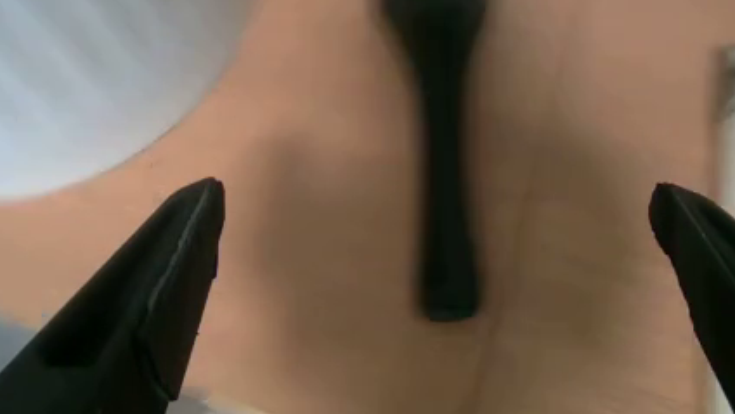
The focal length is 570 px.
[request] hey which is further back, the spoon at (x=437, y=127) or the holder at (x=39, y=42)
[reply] the spoon
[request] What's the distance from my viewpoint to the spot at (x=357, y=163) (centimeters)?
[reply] 23.8 cm
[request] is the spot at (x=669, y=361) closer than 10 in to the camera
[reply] yes
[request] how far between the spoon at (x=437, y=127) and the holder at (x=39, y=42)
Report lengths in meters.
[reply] 0.131 m
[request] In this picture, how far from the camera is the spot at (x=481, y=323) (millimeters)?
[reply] 211 mm
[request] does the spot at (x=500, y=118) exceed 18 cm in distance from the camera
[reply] yes
